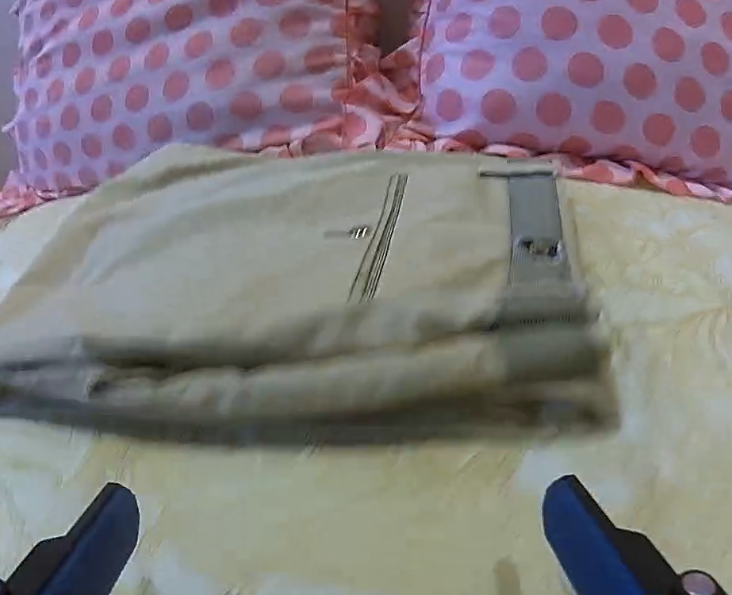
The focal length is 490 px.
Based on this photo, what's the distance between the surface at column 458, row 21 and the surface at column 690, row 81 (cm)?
Straight line: 19.8 centimetres.

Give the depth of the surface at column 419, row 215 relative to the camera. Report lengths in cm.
It's 26.5 centimetres away.

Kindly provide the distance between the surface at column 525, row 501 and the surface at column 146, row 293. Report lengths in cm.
roughly 20.0 centimetres

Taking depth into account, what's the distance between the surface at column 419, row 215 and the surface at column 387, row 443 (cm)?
My estimate is 14.0 centimetres.

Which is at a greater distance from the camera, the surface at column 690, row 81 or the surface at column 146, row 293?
The surface at column 690, row 81 is more distant.

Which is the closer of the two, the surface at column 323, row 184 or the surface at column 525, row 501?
The surface at column 525, row 501, by the look of it.

